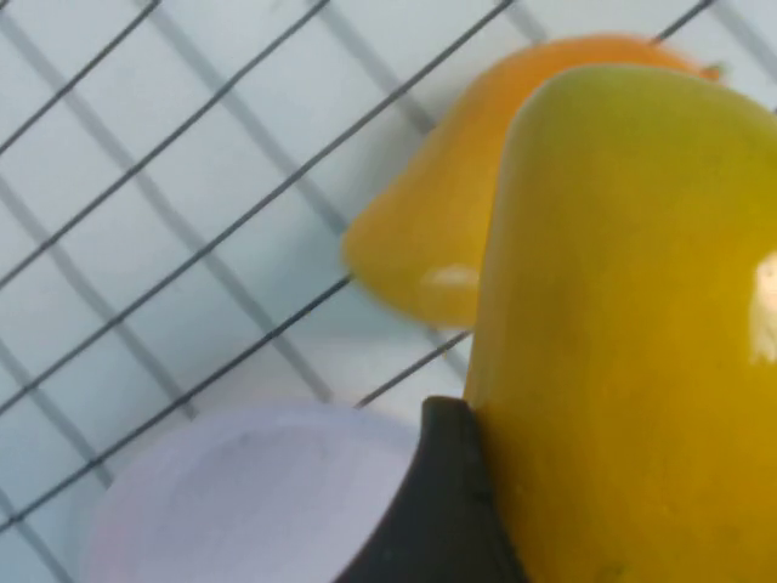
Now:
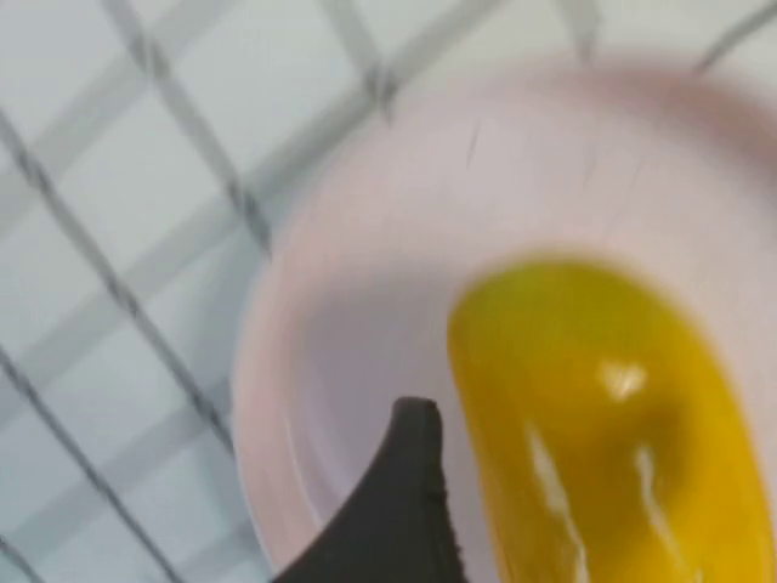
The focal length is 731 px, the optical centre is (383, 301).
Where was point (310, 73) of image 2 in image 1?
[135, 394]
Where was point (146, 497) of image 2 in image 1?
out of view
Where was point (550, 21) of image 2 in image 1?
[286, 366]
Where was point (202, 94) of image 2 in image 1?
[64, 406]
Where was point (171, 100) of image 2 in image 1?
[44, 410]
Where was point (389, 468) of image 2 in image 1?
on the gripper
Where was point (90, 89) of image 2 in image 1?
out of view
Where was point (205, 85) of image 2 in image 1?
[66, 401]
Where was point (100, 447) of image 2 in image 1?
out of view
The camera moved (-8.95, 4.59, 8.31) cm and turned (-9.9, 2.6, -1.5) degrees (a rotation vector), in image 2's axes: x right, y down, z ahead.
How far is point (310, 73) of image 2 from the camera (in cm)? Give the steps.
In image 1: (135, 394)
Lens distortion: small
With the camera's turn undone = (135, 394) rotated by (9.9, -2.6, 1.5) degrees = (98, 261)
Parallax in x = 98 − 310 = -212 px
Pixels from centre = 98 − 383 = -285 px
Depth = (focal length × move right − pixels from centre × move ahead) ÷ parallax = (731 × (-8.95) − (-285) × 8.31) ÷ (-212) = (-6542.45 − (-2368.35)) ÷ (-212) = -4174.1 ÷ (-212) = 19.7 cm
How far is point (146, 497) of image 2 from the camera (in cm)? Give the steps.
In image 1: out of view, so can't triangulate
Depth ≈ 25.5 cm
